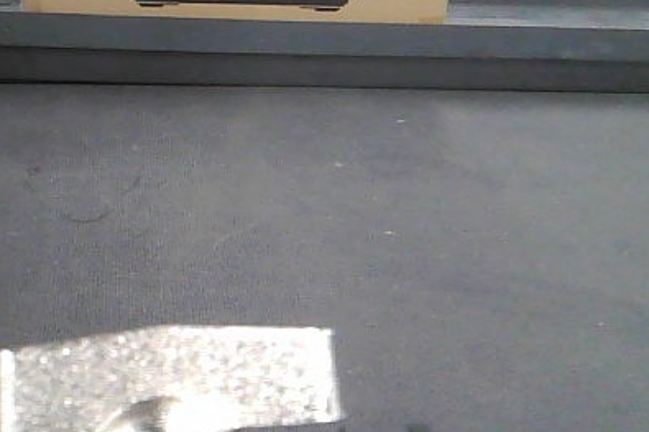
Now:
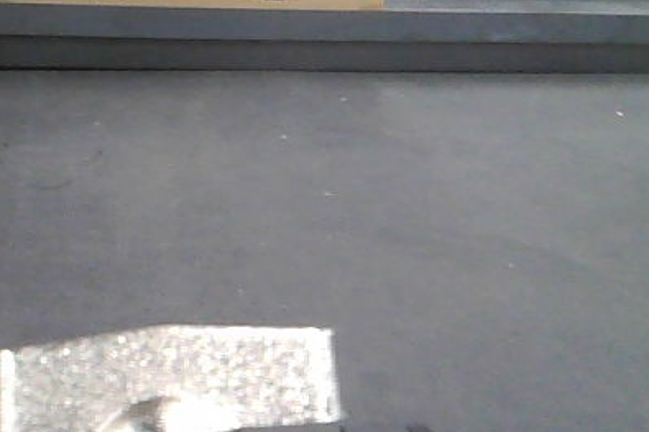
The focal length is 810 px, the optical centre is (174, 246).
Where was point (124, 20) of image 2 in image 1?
[163, 32]
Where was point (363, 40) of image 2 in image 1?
[422, 55]
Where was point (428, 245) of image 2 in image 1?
[504, 296]
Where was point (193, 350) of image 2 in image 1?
moved
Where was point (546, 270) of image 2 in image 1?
[639, 329]
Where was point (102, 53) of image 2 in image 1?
[139, 66]
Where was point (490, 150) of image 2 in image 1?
[565, 183]
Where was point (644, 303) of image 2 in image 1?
out of view
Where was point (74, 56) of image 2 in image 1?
[110, 69]
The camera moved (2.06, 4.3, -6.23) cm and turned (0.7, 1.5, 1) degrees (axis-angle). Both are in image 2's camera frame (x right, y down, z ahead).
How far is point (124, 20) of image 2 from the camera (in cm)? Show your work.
Same point in image 1: (163, 32)
Lens distortion: small
With the camera's turn undone = (163, 32) rotated by (-0.7, -1.5, -1) degrees = (138, 43)
Disparity in y = 43 − 20 = 23 px
Pixels from centre = 43 − 246 = -203 px
Depth = (focal length × move down − pixels from centre × move ahead) / disparity = (810 × 4.3 − (-203) × (-6.23)) / 23 = (3483 − 1264.69) / 23 = 2218.31 / 23 = 96.4 cm
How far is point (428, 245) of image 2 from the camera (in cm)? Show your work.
Same point in image 1: (504, 296)
Lens distortion: small
With the camera's turn undone = (504, 296) rotated by (-0.7, -1.5, -1) degrees = (481, 300)
Disparity in y = 300 − 245 = 55 px
Pixels from centre = 300 − 246 = 54 px
Depth = (focal length × move down − pixels from centre × move ahead) / disparity = (810 × 4.3 − 54 × (-6.23)) / 55 = (3483 − (-336.42)) / 55 = 3819.42 / 55 = 69.4 cm
